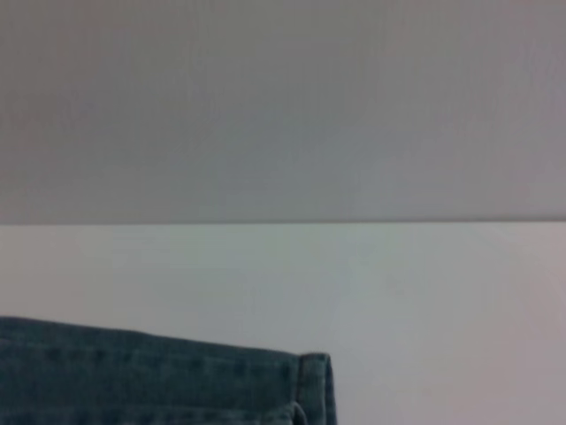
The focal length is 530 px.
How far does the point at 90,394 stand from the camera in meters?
0.326

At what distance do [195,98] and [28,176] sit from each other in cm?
15.6

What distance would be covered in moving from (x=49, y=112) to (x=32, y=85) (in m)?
0.022

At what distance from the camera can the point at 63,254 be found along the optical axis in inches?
16.94

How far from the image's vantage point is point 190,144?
15.78 inches

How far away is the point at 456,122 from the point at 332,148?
0.090 metres

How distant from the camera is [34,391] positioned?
328 mm

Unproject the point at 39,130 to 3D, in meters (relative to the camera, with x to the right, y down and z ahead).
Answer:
(-0.181, -0.061, 0.393)

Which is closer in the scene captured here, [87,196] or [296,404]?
[296,404]

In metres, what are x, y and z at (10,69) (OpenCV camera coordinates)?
(-0.185, -0.096, 0.359)

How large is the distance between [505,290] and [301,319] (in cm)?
15.1

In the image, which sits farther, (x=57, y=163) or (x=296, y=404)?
(x=57, y=163)

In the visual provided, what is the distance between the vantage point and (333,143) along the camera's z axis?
15.73 inches

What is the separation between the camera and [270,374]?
13.01 inches

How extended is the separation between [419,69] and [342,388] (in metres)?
0.211

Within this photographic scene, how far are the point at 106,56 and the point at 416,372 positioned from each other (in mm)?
283

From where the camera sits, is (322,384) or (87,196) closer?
(322,384)

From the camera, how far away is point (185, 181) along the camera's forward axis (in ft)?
1.399

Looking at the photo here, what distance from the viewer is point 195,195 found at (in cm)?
43.7

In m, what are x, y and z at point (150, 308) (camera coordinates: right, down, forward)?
(-0.098, 0.067, 0.383)

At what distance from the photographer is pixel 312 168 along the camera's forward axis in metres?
0.417
